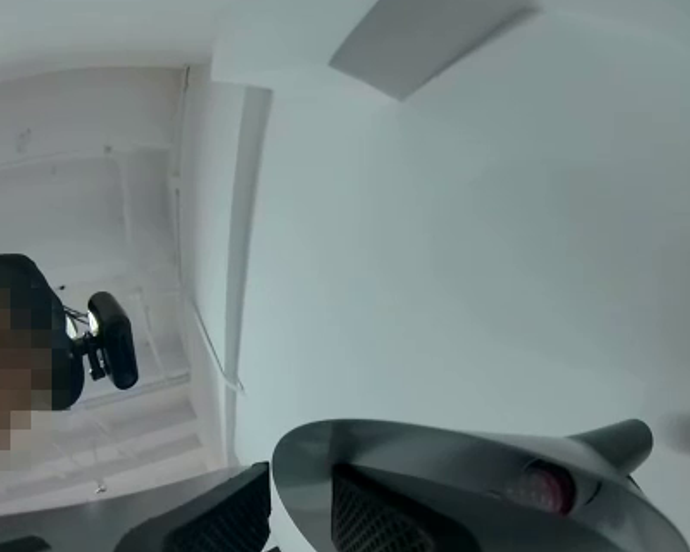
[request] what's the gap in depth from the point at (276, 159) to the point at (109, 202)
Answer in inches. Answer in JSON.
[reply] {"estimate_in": 21.7}
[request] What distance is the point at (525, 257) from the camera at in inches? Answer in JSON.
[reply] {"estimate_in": 10.7}
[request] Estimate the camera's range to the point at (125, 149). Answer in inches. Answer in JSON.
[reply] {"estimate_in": 43.1}
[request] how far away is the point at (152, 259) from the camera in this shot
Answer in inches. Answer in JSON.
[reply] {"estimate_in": 60.6}
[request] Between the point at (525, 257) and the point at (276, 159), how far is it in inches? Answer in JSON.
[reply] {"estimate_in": 23.2}
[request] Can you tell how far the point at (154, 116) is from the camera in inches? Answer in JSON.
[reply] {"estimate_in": 43.8}
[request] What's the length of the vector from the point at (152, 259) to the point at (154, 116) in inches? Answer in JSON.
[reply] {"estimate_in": 36.5}
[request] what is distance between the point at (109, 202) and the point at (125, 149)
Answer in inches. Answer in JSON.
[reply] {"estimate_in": 13.6}
